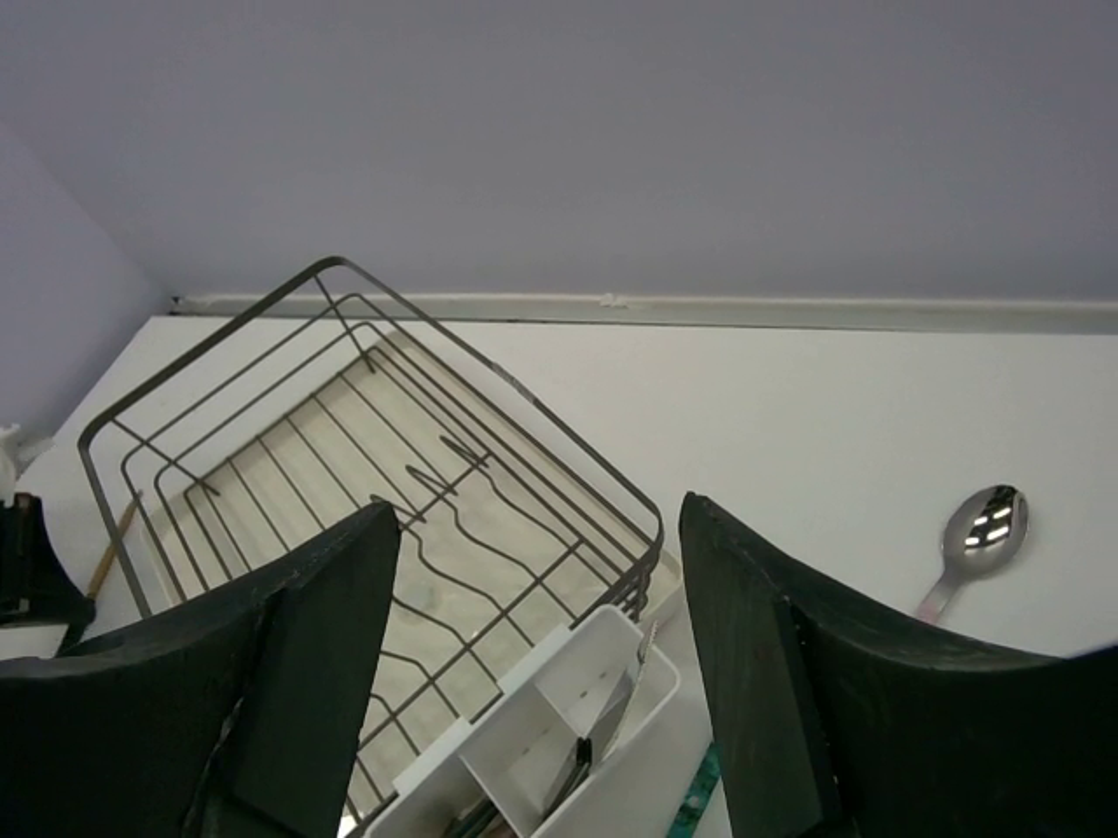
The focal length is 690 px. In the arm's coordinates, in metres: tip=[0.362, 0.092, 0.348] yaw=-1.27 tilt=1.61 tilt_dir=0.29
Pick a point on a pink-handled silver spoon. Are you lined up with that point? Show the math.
Pink-handled silver spoon: at (977, 529)
Where the gripper would land if lowered straight down: (706, 834)
Error right in the picture ≈ 0.190 m
Error up in the picture ≈ 0.145 m
Picture right, in the arm's axes = (cos(yaw), sin(yaw)) = (cos(-1.27), sin(-1.27)) = (0.296, -0.955)
Picture up, in the arm's axes = (-sin(yaw), cos(yaw)) = (0.955, 0.296)
Move = error right × picture right + error up × picture up = 0.190 × (0.296, -0.955) + 0.145 × (0.955, 0.296) = (0.195, -0.139) m
Goal = tip + move = (0.362, 0.092) + (0.195, -0.139) = (0.557, -0.047) m
Length of the move = √(0.195² + (-0.139)²) = 0.239 m
Lined up (within 0.02 m)? 0.239 ≥ 0.02, so no
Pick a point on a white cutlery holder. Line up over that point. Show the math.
White cutlery holder: at (526, 770)
Where the gripper would land if lowered straight down: (706, 834)
Error right in the picture ≈ -0.093 m
Error up in the picture ≈ 0.029 m
Picture right, in the arm's axes = (cos(yaw), sin(yaw)) = (cos(-1.27), sin(-1.27)) = (0.296, -0.955)
Picture up, in the arm's axes = (-sin(yaw), cos(yaw)) = (0.955, 0.296)
Move = error right × picture right + error up × picture up = -0.093 × (0.296, -0.955) + 0.029 × (0.955, 0.296) = (0.000, 0.097) m
Goal = tip + move = (0.362, 0.092) + (0.000, 0.097) = (0.362, 0.189) m
Length of the move = √(0.000² + 0.097²) = 0.097 m
Lined up to begin with (within 0.02 m)? 0.097 ≥ 0.02, so no
